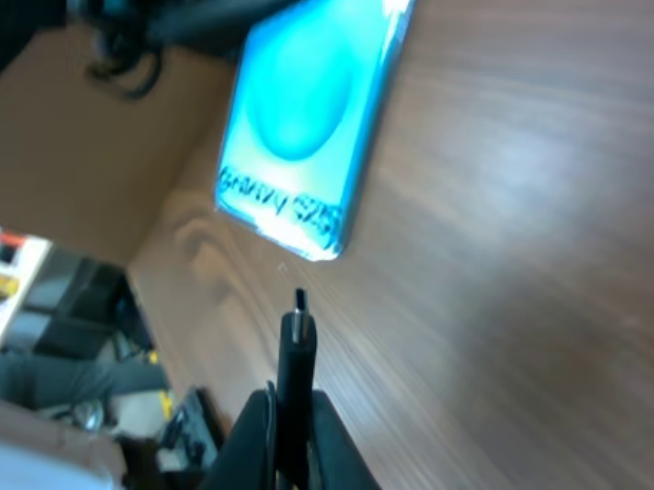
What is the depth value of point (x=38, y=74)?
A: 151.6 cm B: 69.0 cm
B
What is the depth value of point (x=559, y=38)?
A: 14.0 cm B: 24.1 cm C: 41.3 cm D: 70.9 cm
C
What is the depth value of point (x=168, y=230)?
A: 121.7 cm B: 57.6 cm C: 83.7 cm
C
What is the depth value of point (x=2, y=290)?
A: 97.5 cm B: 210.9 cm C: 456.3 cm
B
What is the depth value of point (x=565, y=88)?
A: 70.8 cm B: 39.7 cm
B
